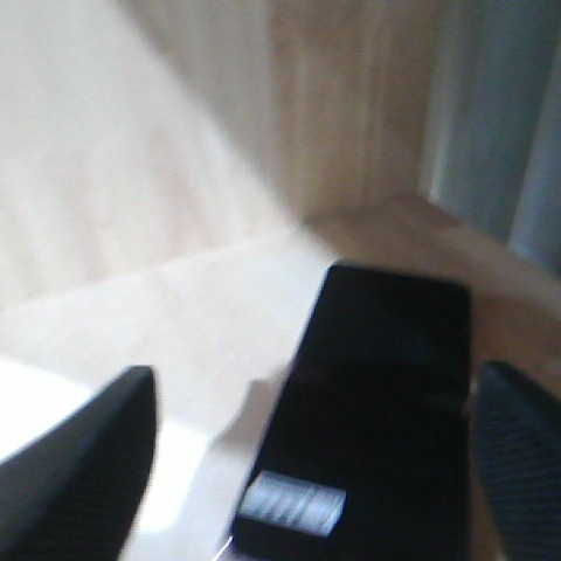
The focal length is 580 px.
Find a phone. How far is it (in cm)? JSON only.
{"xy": [358, 478], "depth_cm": 21.2}
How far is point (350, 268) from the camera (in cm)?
32.7
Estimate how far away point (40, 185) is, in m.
0.270
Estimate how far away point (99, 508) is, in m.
0.091
